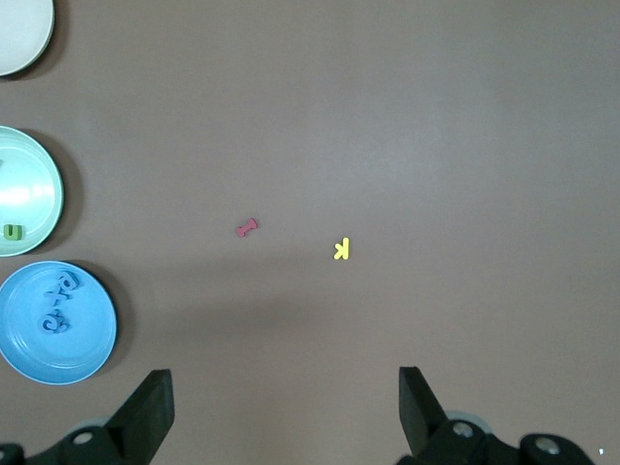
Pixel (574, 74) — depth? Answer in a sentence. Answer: The camera depth at pixel (574, 74) is 556 mm.
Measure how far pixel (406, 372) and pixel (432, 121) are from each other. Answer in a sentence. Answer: The straight-line distance between pixel (406, 372) and pixel (432, 121) is 500 mm.
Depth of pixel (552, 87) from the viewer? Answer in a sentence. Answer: Measured from the camera, pixel (552, 87) is 559 mm away.
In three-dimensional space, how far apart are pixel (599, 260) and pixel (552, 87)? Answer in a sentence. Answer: Going straight from pixel (599, 260) to pixel (552, 87) covers 271 mm.
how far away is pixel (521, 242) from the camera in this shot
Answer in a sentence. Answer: Measured from the camera, pixel (521, 242) is 581 mm away.
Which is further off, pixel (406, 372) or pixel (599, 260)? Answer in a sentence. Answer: Seen from the camera, of pixel (406, 372) and pixel (599, 260) the further one is pixel (599, 260).
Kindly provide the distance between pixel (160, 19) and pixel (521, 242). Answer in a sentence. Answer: The real-world distance between pixel (160, 19) and pixel (521, 242) is approximately 642 mm.
